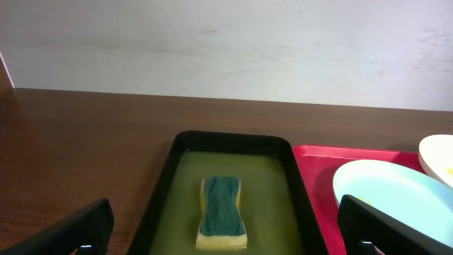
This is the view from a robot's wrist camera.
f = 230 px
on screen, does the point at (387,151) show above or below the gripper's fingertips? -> Above.
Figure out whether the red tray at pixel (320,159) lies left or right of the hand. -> Right.
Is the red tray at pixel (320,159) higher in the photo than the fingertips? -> Yes.
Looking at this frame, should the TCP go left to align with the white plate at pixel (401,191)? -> No.
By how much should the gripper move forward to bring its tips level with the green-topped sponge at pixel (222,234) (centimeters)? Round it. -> 10 cm.
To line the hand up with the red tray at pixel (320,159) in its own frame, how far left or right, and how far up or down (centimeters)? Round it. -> Right 17 cm; down 16 cm.
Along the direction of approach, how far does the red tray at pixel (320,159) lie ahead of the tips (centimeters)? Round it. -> 27 cm.
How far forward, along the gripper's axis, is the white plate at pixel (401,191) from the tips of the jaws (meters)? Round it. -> 0.20 m.
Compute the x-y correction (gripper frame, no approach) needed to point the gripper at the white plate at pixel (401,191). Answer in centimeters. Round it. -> Right 27 cm; down 17 cm.
